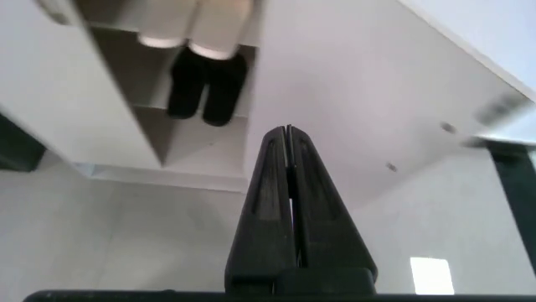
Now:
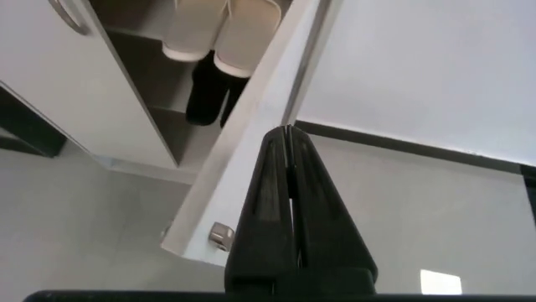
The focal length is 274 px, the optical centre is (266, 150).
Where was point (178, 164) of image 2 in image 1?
[163, 164]
